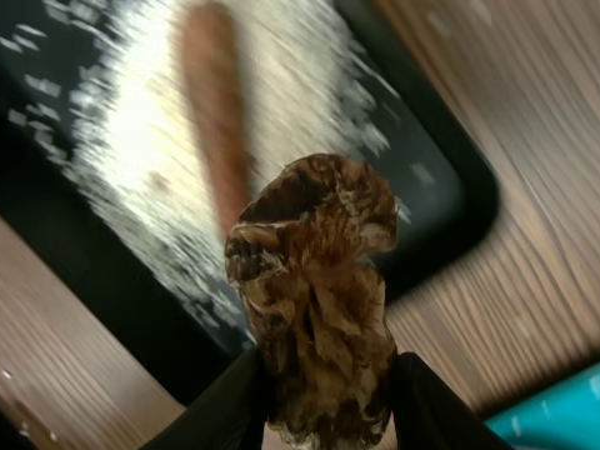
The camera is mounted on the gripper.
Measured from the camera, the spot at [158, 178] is 219 millimeters away.
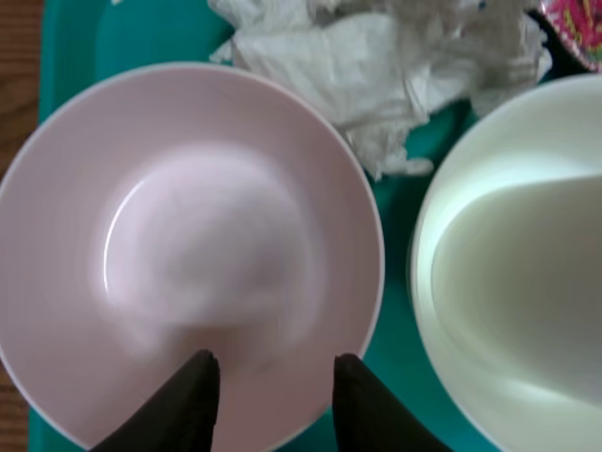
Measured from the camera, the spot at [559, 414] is 122 millimeters away.
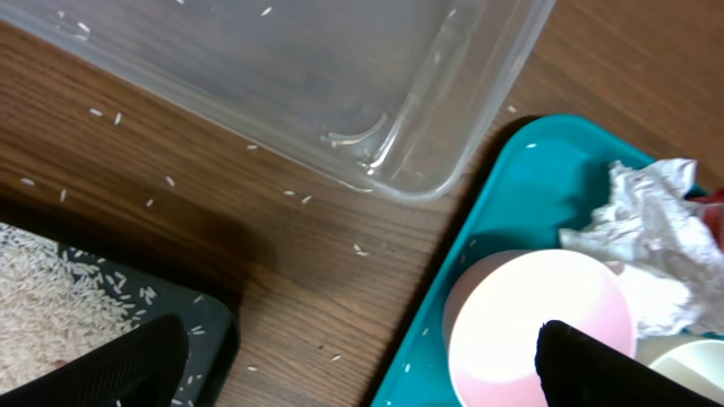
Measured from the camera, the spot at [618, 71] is 257 millimeters away.
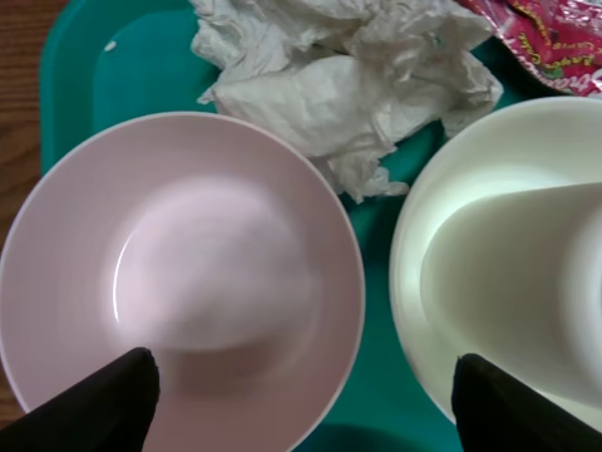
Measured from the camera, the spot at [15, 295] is 134 millimeters away.
